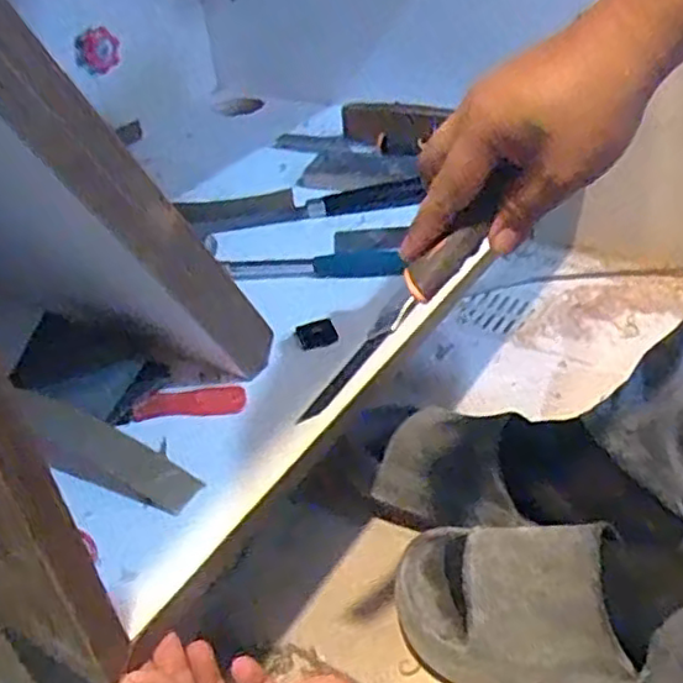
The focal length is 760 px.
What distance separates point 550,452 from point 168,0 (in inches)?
35.84

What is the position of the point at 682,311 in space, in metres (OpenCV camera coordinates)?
(0.398, -0.035, 0.868)

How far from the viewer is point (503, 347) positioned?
85.5 cm

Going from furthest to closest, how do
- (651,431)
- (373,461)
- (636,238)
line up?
(636,238)
(373,461)
(651,431)

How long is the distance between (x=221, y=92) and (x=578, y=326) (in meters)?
0.70

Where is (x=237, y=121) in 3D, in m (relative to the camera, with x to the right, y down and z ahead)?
(-0.147, -0.314, 1.103)

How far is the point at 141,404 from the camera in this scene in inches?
21.74

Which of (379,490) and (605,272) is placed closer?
(379,490)

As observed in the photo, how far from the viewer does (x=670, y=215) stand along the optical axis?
908 mm

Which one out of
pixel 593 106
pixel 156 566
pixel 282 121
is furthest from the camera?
pixel 282 121

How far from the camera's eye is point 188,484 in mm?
491

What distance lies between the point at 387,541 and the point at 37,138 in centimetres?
41.7

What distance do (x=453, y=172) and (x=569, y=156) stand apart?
0.199 ft

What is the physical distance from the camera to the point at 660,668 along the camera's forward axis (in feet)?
1.34

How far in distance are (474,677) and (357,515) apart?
189 mm

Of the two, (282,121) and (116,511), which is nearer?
(116,511)

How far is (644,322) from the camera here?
33.96 inches

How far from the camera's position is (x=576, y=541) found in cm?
49.9

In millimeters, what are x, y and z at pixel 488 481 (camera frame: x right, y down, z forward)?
(116, 110, 595)

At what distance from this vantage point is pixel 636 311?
34.74 inches

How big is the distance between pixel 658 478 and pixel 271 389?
294 mm

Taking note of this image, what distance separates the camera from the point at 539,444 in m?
0.59

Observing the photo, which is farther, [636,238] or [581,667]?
[636,238]
